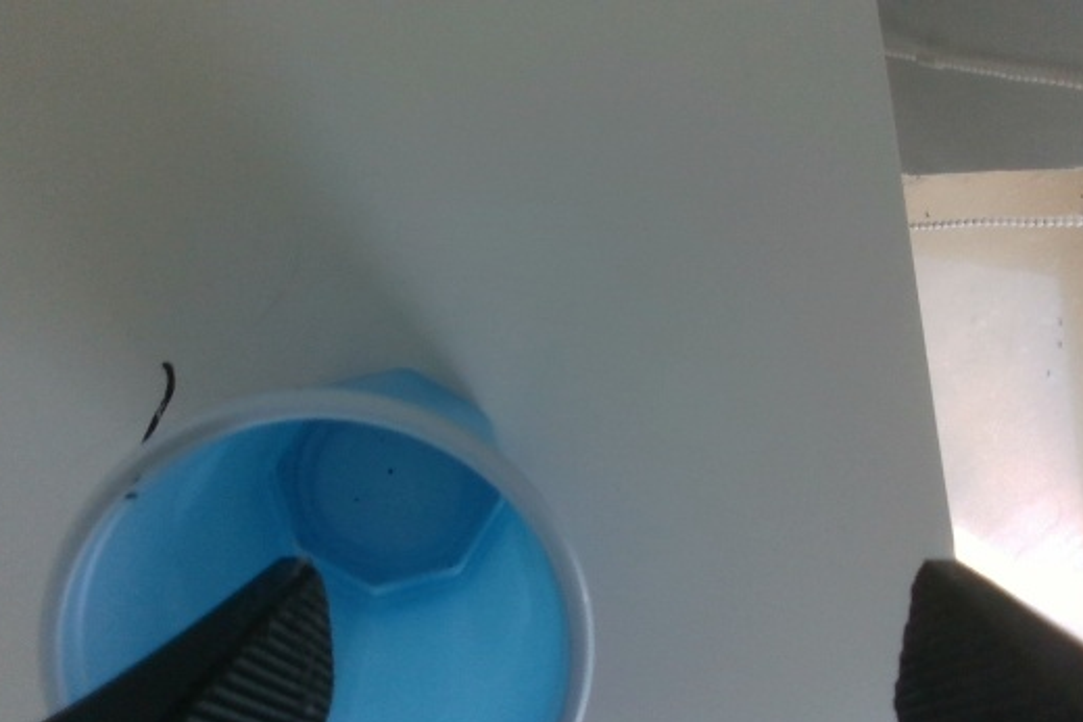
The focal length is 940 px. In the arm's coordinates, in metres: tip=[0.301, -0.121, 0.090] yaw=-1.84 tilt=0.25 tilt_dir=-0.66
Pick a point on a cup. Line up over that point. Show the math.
Cup: at (403, 624)
Where the gripper would land: (556, 483)
Gap right in the image ≈ -0.032 m
Gap up in the image ≈ -0.026 m
Image right, in the arm's axes = (cos(yaw), sin(yaw)) = (cos(-1.84), sin(-1.84)) = (-0.266, -0.964)
Image up, in the arm's axes = (-sin(yaw), cos(yaw)) = (0.964, -0.266)
Move = gap right × image right + gap up × image up = -0.032 × (-0.266, -0.964) + (-0.026) × (0.964, -0.266) = (-0.017, 0.038) m
New position = tip + move = (0.301, -0.121) + (-0.017, 0.038) = (0.284, -0.083) m
Distance to move = √((-0.017)² + 0.038²) = 0.042 m
Lined up before the move (within 0.02 m)? 0.042 ≥ 0.02, so no
